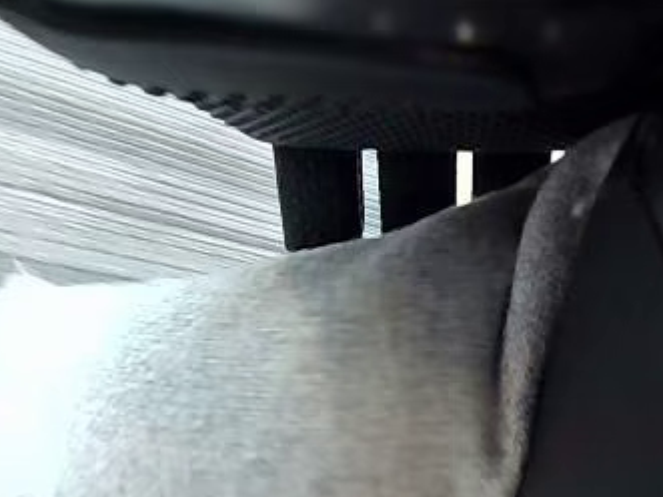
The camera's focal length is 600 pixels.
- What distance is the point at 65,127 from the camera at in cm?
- 48cm from the camera.
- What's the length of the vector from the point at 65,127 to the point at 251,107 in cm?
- Estimated: 45cm.
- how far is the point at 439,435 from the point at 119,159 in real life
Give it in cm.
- It comes to 47cm.
